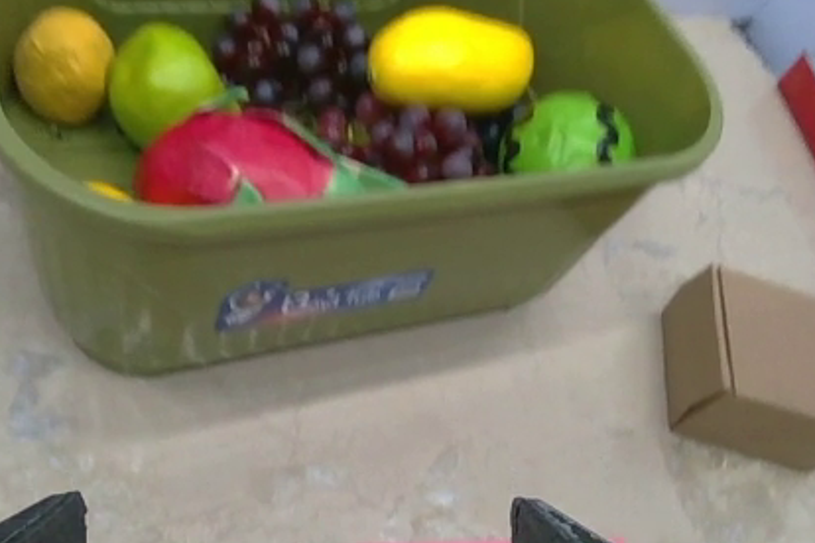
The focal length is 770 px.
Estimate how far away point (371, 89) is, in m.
0.494
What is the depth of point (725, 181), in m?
0.661
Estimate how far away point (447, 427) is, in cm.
47.3
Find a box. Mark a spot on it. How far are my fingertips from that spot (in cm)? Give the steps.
Where the fingertips would meet: at (294, 513), depth ≈ 14.8 cm
Box: at (768, 380), depth ≈ 47.5 cm
Forward = object depth - fingertip depth = 47.5 - 14.8 = 32.7 cm
Right of the fingertips ≈ 27.7 cm
Down from the fingertips ≈ -2.8 cm
Total distance = sqrt(forward^2 + right^2 + down^2) = sqrt(32.7^2 + 27.7^2 + (-2.8)^2) = 42.9 cm
